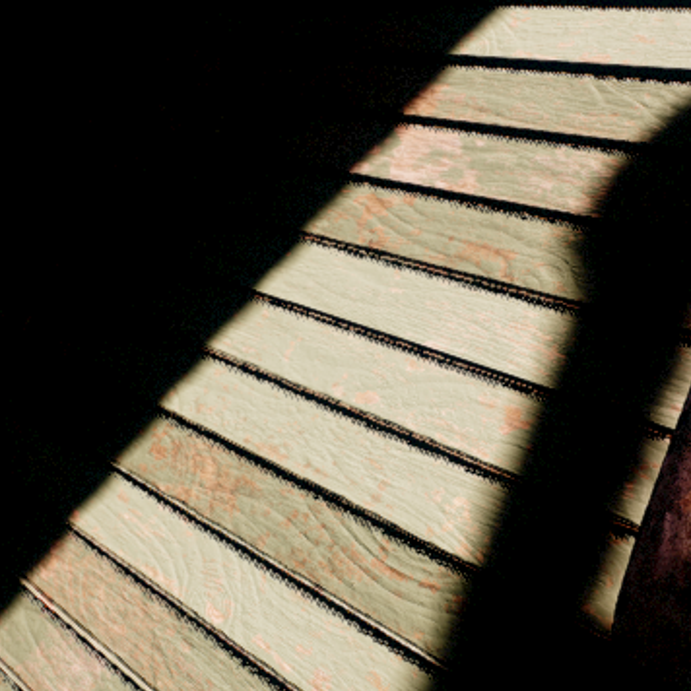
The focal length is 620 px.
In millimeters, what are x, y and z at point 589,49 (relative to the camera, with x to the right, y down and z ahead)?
(651, -786, 1610)

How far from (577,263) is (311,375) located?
744 millimetres

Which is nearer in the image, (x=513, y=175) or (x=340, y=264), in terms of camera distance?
(x=513, y=175)

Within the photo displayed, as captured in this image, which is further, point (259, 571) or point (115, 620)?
point (115, 620)

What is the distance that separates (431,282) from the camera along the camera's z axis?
1.62m

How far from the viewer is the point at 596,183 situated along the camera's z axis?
1480mm

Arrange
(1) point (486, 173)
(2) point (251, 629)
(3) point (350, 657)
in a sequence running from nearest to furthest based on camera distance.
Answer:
(3) point (350, 657) < (2) point (251, 629) < (1) point (486, 173)

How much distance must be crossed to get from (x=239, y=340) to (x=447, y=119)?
87 centimetres

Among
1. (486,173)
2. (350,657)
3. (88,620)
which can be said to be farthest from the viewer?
(88,620)

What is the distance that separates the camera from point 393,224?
1.74 metres

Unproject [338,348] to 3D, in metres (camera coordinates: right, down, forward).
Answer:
(-0.01, 0.01, 1.69)

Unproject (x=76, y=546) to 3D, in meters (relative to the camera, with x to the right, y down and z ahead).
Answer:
(-0.79, 0.60, 1.91)

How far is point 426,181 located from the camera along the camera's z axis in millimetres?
1719

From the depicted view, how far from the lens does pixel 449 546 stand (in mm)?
1358

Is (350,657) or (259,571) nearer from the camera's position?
(350,657)

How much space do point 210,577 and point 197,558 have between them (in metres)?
0.07

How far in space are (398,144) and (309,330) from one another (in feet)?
2.00

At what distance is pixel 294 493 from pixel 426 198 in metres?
0.87

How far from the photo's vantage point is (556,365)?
138 centimetres

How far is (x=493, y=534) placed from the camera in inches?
52.2

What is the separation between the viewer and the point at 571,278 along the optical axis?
143 centimetres

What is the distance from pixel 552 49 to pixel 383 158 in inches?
21.5

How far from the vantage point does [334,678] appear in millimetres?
1393
